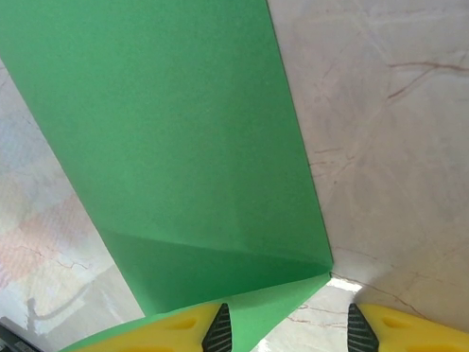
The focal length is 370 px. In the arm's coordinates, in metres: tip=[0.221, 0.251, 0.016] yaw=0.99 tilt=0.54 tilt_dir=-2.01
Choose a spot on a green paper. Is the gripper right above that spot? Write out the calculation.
Green paper: pixel (142, 60)
Where the gripper would land: (303, 303)
Gap right in the image ≈ -0.043 m
Gap up in the image ≈ 0.058 m
Image right, in the arm's axes = (cos(yaw), sin(yaw)) = (cos(0.99), sin(0.99)) = (0.549, 0.836)
Image up, in the arm's axes = (-sin(yaw), cos(yaw)) = (-0.836, 0.549)
Move = gap right × image right + gap up × image up = -0.043 × (0.549, 0.836) + 0.058 × (-0.836, 0.549) = (-0.072, -0.004) m
Goal = tip + move = (0.221, 0.251) + (-0.072, -0.004) = (0.149, 0.247) m
Length of the move = √((-0.072)² + (-0.004)²) = 0.072 m
Lined up (within 0.02 m)? 0.072 ≥ 0.02, so no
